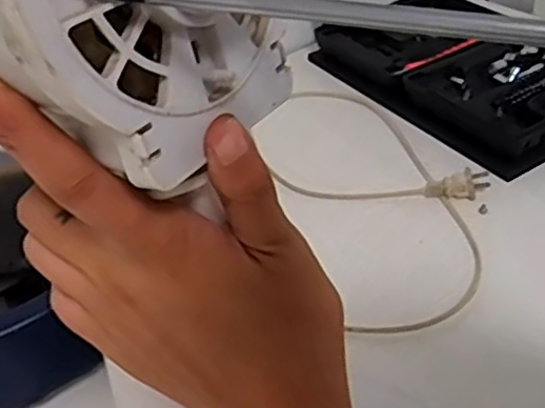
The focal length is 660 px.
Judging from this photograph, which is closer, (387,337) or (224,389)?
(224,389)

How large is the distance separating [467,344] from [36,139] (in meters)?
0.363

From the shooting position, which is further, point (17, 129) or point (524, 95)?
point (524, 95)

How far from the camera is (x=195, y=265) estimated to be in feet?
0.701

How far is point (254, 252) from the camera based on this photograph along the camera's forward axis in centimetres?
21.9

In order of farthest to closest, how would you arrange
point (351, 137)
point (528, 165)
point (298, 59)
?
point (298, 59)
point (351, 137)
point (528, 165)

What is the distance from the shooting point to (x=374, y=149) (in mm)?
670

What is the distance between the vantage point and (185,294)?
21.5cm

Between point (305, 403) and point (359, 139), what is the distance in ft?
1.576

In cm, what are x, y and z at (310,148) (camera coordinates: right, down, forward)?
(4.1, -5.9, 69.5)

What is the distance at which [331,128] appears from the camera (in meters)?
0.694

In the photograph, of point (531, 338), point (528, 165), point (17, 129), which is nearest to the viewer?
point (17, 129)

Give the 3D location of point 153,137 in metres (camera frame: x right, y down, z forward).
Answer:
(-0.032, -0.018, 0.182)

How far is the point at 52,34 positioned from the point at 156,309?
101mm

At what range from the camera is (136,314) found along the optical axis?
0.750 feet

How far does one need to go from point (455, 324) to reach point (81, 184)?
0.356 metres

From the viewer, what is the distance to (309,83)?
31.76 inches

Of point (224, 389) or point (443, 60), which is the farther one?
point (443, 60)

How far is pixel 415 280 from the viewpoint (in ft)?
1.694

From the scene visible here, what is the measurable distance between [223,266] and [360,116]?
0.517 m

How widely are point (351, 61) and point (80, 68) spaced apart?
2.139ft

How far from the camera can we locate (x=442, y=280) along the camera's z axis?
51.3 cm

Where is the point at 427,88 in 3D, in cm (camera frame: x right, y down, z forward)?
(16.5, -12.2, 68.3)
